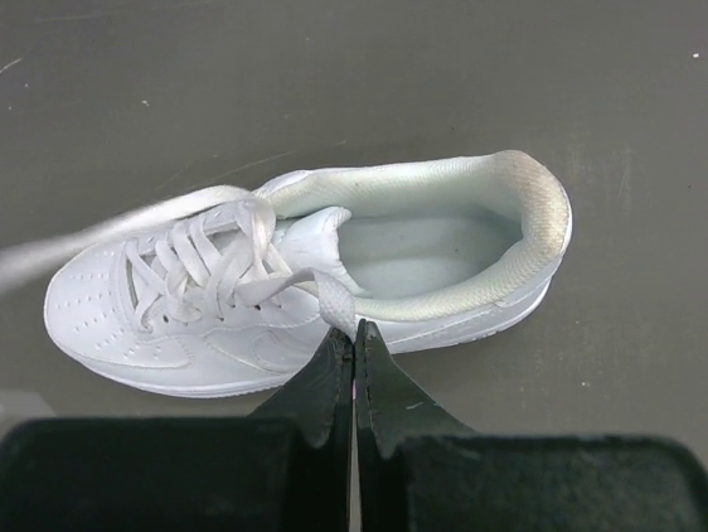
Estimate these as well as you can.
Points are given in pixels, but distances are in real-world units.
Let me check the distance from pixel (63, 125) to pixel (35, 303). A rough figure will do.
13 centimetres
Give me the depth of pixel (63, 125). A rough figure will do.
36 centimetres
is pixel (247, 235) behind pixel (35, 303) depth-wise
nope
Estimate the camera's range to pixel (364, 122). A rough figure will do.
31 centimetres
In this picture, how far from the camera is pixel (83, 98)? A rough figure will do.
36 centimetres
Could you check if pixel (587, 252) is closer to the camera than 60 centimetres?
yep
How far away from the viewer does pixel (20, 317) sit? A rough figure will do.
34 centimetres
